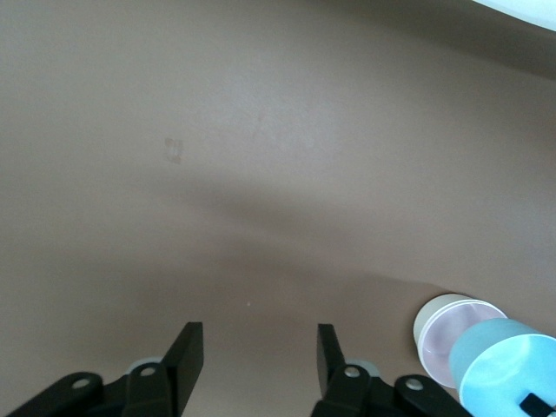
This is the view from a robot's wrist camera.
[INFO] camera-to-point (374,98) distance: 41 centimeters
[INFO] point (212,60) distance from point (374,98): 20 centimeters
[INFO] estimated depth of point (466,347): 38 centimeters
